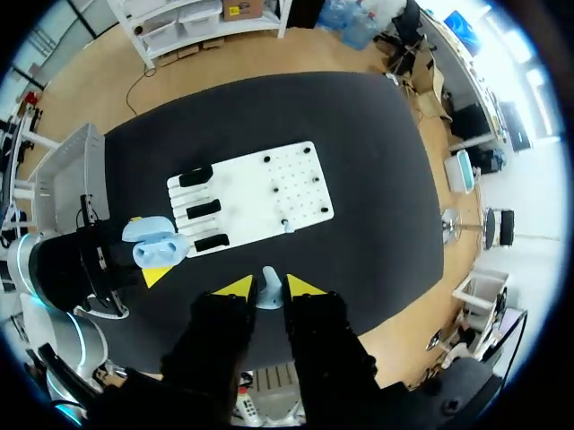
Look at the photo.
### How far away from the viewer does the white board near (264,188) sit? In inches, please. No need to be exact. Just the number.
14

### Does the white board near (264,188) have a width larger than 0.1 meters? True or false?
true

